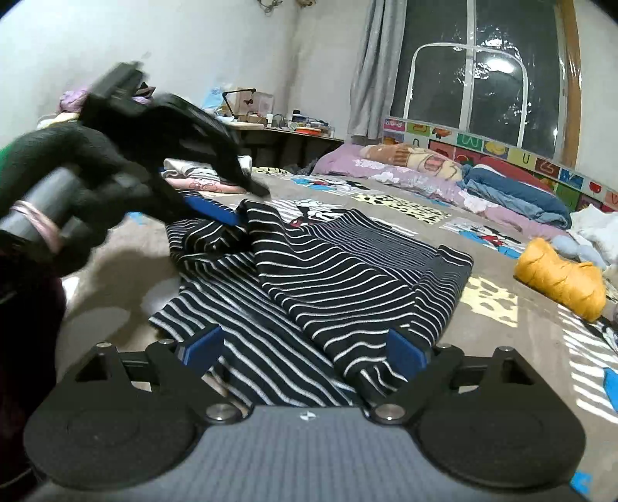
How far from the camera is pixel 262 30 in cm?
176.3

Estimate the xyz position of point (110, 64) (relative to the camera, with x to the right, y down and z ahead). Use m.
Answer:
(-1.201, -1.208, 1.150)

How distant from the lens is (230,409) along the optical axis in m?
0.056

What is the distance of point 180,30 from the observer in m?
1.347

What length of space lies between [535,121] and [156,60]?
7.795 feet

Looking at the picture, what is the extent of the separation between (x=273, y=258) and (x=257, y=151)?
87.21 inches

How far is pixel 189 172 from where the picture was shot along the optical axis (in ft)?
2.081

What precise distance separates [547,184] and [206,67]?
231.7cm

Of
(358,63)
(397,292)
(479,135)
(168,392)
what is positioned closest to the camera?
(168,392)

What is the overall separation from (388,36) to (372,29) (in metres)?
0.129

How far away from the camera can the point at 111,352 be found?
7.4cm

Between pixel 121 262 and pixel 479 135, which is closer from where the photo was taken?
pixel 121 262

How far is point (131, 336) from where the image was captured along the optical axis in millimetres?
180

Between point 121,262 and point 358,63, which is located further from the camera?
point 358,63

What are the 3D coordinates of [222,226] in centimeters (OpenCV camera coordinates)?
(-8.4, -3.5, 28.1)

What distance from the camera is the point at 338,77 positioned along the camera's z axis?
6.146ft

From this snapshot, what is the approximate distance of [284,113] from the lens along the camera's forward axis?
2.255m

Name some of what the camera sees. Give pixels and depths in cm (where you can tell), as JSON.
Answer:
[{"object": "bed cover", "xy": [486, 331], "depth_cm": 25.2}, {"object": "blue quilt", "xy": [514, 193], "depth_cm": 100.9}, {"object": "yellow garment", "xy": [560, 282]}]
